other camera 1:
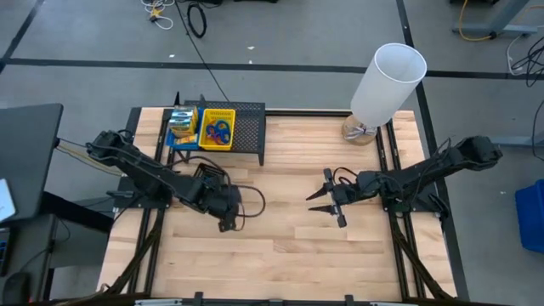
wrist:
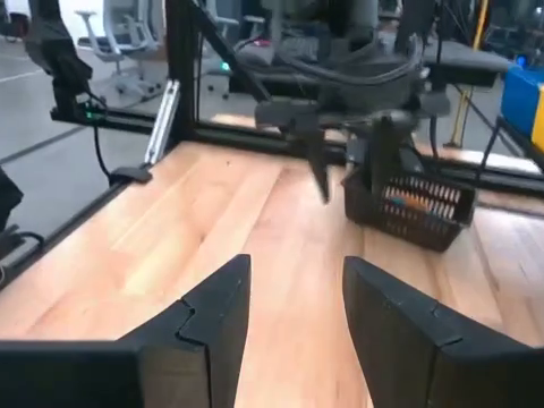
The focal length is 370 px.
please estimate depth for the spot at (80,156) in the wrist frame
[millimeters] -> 2439
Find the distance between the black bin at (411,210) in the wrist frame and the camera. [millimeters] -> 429
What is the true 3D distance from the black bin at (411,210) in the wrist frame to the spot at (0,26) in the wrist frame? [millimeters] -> 5080
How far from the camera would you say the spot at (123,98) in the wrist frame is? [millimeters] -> 3454
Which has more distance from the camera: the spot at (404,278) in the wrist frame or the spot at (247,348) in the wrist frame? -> spot at (404,278) in the wrist frame
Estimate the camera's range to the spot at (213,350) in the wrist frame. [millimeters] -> 61
